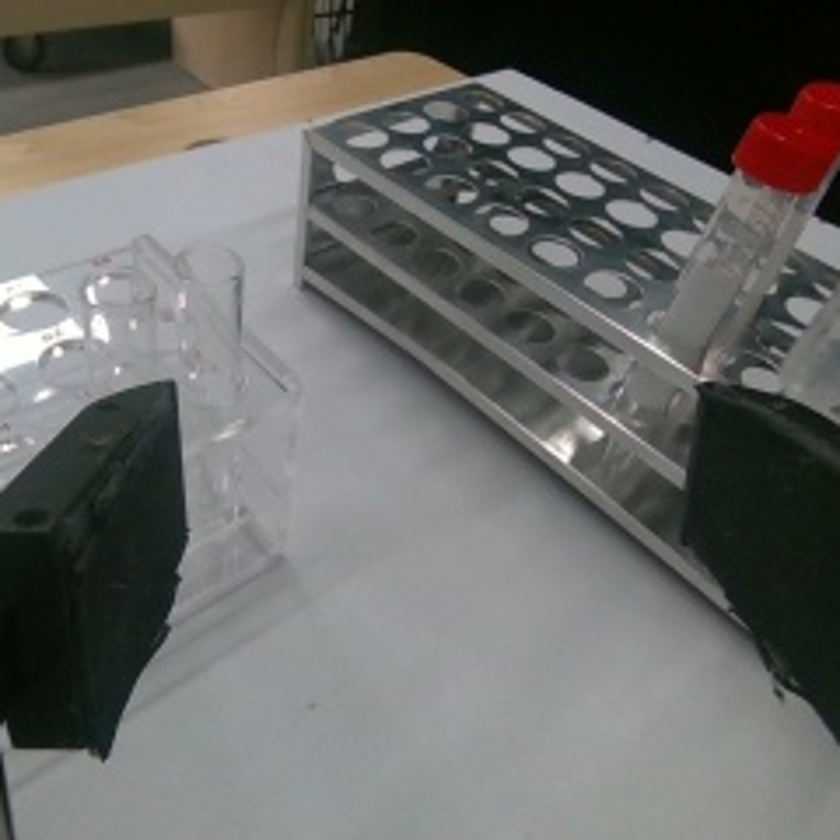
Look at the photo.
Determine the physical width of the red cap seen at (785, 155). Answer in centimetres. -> roughly 2 centimeters
